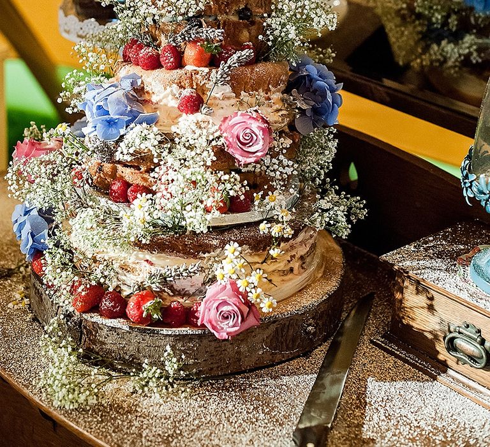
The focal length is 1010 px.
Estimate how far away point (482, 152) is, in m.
0.993
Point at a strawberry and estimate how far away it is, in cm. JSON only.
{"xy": [143, 308], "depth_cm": 100.5}
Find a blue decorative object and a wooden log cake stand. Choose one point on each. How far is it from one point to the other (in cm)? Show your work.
Blue decorative object: pixel (314, 95), depth ≈ 105.2 cm
Wooden log cake stand: pixel (207, 348), depth ≈ 101.5 cm
Difference in the image plane ≈ 28.3 cm
Depth difference = 105.2 - 101.5 = 3.7 cm
Total distance = √(difference in the image plane² + depth difference²) = √(28.3² + 3.7²) = 28.5 cm
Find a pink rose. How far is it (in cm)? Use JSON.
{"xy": [227, 311], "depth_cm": 98.0}
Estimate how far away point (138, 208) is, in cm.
97.9
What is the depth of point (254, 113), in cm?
98.6
